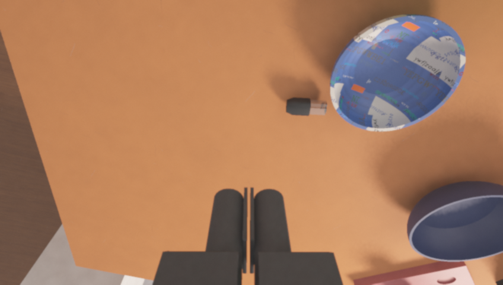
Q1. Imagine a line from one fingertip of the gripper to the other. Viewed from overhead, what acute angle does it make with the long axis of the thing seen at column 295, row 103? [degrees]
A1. 0 deg

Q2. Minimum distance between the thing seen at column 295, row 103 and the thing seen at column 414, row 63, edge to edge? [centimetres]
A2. 1.0 centimeters

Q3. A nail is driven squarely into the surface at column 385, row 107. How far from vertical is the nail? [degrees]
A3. 35 deg

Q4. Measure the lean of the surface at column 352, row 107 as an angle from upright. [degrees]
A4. 43 deg

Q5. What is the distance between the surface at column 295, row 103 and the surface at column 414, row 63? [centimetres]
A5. 10.3 centimeters

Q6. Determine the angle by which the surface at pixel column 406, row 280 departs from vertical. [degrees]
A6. 88 deg

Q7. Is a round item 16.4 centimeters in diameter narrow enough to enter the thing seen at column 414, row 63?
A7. no

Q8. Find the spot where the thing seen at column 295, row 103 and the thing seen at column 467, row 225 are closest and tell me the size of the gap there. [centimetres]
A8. 15.5 centimeters

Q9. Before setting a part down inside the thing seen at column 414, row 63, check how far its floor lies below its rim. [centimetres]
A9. 2.4 centimeters

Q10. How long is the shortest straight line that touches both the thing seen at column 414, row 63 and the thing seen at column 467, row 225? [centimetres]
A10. 10.4 centimeters

